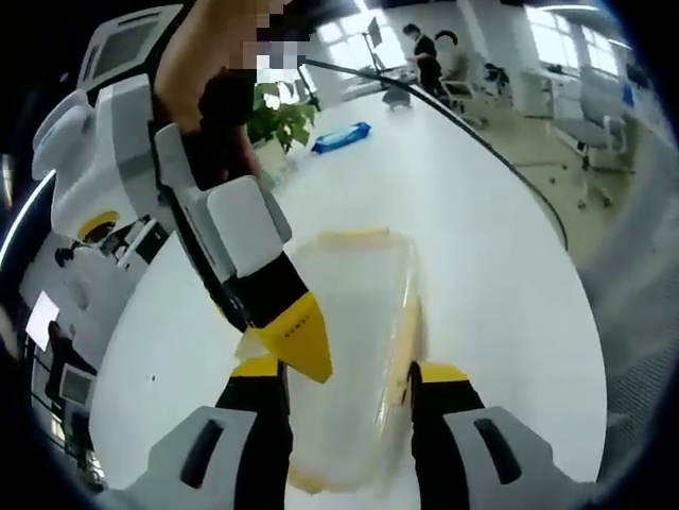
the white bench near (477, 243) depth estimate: 8.3 in.
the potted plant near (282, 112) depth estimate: 19.7 in.
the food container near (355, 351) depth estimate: 7.4 in.
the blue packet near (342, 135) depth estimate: 23.4 in.
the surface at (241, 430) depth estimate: 1.8 in.
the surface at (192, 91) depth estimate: 2.4 in.
